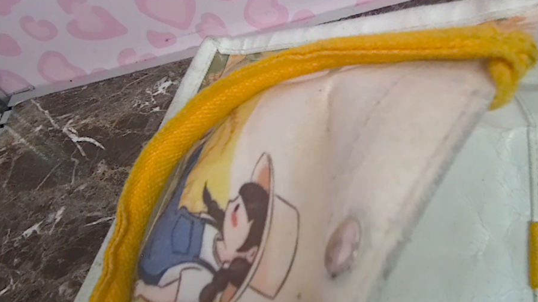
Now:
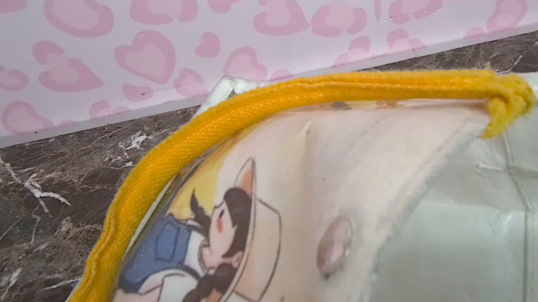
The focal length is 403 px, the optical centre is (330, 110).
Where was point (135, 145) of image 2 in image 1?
[161, 90]
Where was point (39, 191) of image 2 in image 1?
[76, 136]
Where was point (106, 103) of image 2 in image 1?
[132, 50]
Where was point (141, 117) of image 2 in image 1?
[166, 63]
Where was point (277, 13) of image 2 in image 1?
out of view
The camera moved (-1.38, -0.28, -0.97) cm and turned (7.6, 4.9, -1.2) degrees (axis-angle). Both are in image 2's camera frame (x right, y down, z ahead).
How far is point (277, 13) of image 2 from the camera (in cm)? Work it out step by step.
Match in image 1: out of view, so can't triangulate
Estimated depth: about 51.2 cm
